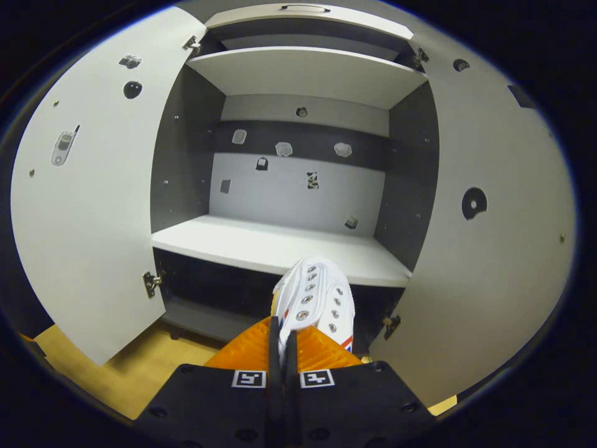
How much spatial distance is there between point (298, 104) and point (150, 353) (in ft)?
2.783

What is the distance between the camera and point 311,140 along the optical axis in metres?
0.491

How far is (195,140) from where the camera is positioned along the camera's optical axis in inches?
15.58

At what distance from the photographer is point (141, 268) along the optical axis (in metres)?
0.264

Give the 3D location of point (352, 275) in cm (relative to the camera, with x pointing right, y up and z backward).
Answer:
(8.2, -8.5, -27.8)

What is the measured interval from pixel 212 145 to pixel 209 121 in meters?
0.086

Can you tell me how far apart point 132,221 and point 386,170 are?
594mm

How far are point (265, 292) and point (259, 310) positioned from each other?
83 mm

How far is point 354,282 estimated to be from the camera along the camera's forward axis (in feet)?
0.910

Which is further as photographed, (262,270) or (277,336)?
(262,270)

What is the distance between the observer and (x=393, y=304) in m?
0.301

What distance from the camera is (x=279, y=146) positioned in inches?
19.63

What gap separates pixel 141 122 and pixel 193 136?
184mm

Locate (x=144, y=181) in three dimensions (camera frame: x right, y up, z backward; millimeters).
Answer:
(-258, 86, -255)

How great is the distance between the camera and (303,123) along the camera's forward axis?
1.576ft

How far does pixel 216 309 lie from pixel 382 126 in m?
0.694

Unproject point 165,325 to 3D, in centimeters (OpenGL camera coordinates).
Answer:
(-36.7, -32.4, -39.3)

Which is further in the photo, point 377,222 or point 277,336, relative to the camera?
point 377,222

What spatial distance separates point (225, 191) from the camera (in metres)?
0.535

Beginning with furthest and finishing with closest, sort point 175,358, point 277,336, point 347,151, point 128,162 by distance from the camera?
point 347,151 > point 175,358 > point 128,162 > point 277,336

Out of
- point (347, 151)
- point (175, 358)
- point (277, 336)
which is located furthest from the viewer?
point (347, 151)

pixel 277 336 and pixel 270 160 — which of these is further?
pixel 270 160

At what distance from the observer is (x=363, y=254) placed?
1.243ft
